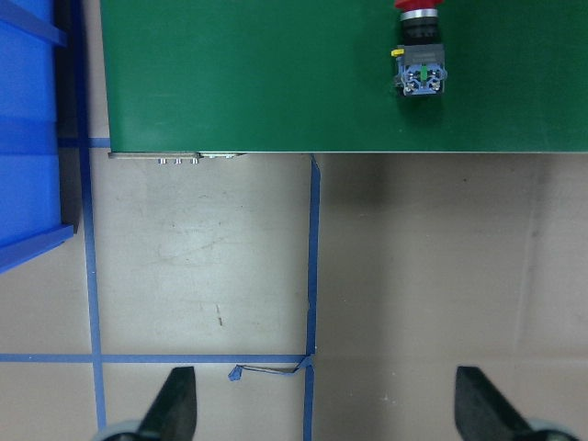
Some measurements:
(1) How far does point (349, 379) sit from point (289, 359) (m)? Tell me briefly.
Solution: The real-world distance between point (289, 359) and point (349, 379) is approximately 0.08 m.
(2) Find the depth of point (361, 234). Use m. Tell me briefly.
Solution: Point (361, 234) lies at roughly 0.47 m from the camera.
(3) Judging from the image, how far is point (161, 108) from point (350, 342) (m)? Tell me briefly.
Solution: Measured point to point, point (161, 108) and point (350, 342) are 0.32 m apart.
(4) I want to know how far point (289, 359) is from the camera. Use m. Tell me briefly.
Solution: The depth of point (289, 359) is 0.49 m.
(5) closest to cam between point (161, 108) and point (350, 342)? Tell me briefly.
Solution: Comparing point (161, 108) and point (350, 342), the smaller distance from the camera belongs to point (161, 108).
